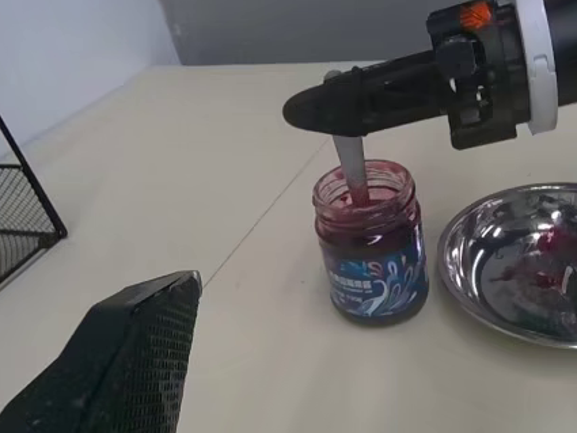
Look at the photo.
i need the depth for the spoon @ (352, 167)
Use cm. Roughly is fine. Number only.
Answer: 26
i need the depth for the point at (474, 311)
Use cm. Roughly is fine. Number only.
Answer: 26
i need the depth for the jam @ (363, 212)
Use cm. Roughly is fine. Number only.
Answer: 26
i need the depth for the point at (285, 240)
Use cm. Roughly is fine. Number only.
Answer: 38
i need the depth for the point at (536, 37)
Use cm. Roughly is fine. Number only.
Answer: 19
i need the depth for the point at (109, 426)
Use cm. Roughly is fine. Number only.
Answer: 6
